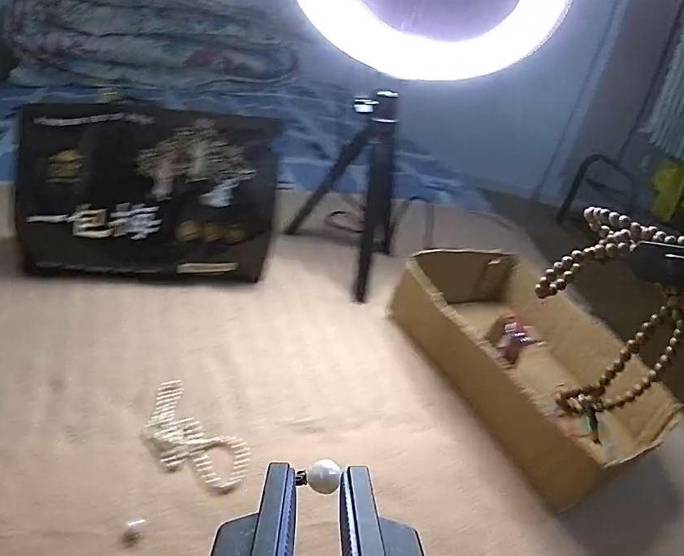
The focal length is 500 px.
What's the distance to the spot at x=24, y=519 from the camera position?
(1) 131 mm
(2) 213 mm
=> 2
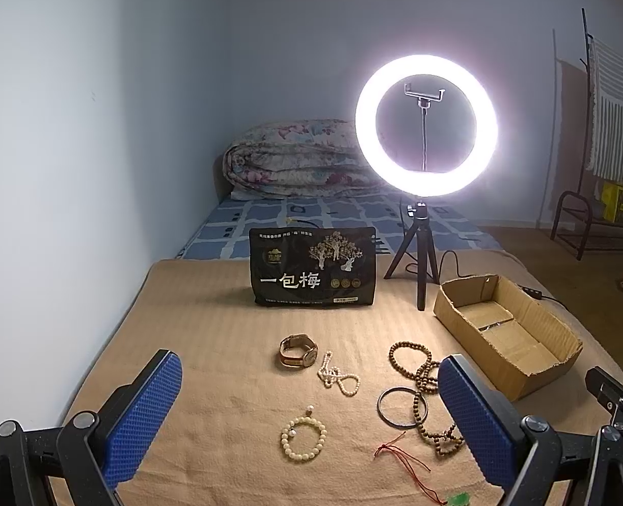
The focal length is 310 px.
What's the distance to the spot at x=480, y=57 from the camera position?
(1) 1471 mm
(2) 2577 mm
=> 1
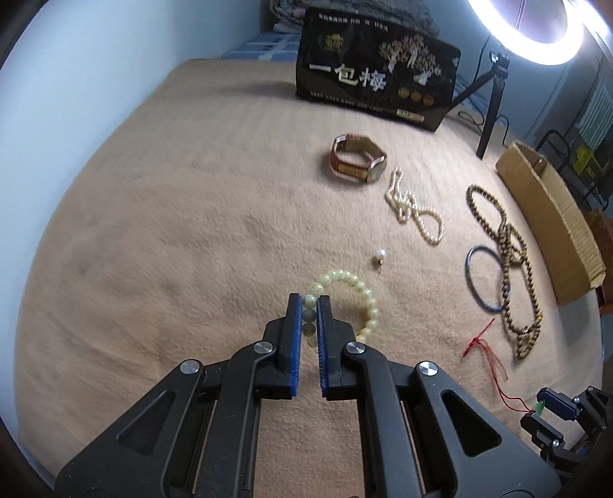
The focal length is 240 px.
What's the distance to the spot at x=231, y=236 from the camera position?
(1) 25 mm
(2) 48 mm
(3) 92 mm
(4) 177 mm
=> 4
